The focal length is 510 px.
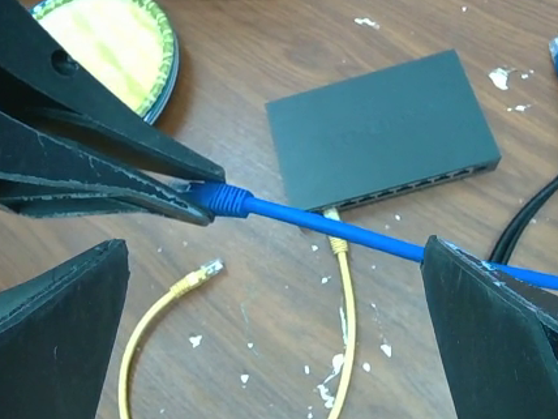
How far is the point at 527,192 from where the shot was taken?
0.382m

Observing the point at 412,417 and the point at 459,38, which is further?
the point at 459,38

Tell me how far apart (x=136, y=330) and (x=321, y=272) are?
0.487ft

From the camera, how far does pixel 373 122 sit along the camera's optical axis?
1.298 feet

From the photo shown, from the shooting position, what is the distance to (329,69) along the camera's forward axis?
446 millimetres

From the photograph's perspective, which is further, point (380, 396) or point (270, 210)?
point (380, 396)

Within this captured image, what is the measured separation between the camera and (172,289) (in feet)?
1.308

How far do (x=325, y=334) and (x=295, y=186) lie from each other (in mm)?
112

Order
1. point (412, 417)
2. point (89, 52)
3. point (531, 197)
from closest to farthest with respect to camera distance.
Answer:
1. point (412, 417)
2. point (531, 197)
3. point (89, 52)

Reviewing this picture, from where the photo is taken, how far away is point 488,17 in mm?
434

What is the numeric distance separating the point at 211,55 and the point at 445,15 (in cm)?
21.4

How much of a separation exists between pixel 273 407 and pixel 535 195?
245 millimetres

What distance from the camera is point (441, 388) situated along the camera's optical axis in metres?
0.353

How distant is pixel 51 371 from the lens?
100 millimetres

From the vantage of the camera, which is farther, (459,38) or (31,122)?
(459,38)

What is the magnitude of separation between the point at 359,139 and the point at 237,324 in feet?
0.553

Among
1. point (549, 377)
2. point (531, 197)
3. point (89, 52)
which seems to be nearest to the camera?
point (549, 377)

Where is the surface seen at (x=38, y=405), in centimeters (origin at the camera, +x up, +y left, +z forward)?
(-3.6, 4.4, 9.5)

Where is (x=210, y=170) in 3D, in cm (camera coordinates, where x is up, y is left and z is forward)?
(1.6, 2.7, 20.4)

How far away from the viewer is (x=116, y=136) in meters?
0.178

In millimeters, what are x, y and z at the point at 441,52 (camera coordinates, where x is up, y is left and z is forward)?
(125, -130, 403)

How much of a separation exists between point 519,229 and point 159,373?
0.286 meters

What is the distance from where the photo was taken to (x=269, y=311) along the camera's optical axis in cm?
39.0
